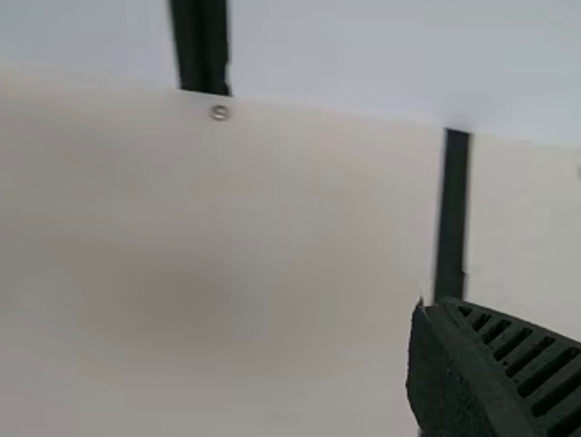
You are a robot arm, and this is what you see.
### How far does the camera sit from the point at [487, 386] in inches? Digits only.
3.5

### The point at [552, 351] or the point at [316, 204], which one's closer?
point at [552, 351]

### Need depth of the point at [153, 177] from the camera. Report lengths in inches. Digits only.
17.3

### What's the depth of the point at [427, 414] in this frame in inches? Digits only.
4.2

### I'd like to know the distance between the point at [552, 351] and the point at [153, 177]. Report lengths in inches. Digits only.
14.6

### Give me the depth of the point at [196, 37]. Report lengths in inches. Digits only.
17.8

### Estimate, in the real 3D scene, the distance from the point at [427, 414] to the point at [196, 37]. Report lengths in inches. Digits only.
15.3

